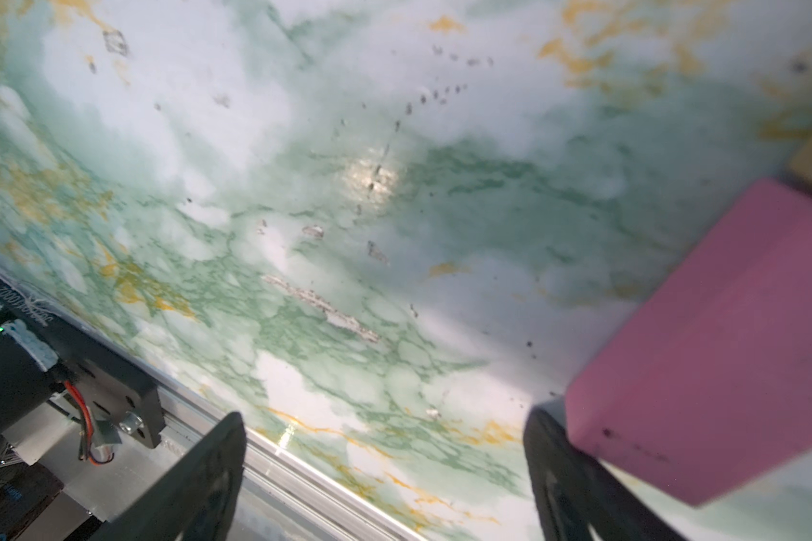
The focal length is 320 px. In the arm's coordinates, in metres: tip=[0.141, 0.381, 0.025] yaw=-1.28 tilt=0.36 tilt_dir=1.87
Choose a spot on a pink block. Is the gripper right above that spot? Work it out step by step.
Pink block: at (696, 401)
Spot straight below the gripper: (399, 381)
Offset right in the picture ≈ 0.062 m
Offset up in the picture ≈ 0.037 m, after correcting for the viewing angle (in raw pixels, the point is below the landing spot)
Picture right, in the arm's axes = (cos(yaw), sin(yaw)) = (cos(-1.28), sin(-1.28)) = (0.287, -0.958)
Picture up, in the arm's axes = (-sin(yaw), cos(yaw)) = (0.958, 0.287)
Move = offset right · picture right + offset up · picture up = 0.062 · (0.287, -0.958) + 0.037 · (0.958, 0.287) = (0.053, -0.049) m
New position = tip + move = (0.141, 0.381) + (0.053, -0.049) = (0.194, 0.332) m
Distance to move = √(0.053² + (-0.049)²) = 0.072 m
Lined up (within 0.02 m)? 0.072 ≥ 0.02, so no
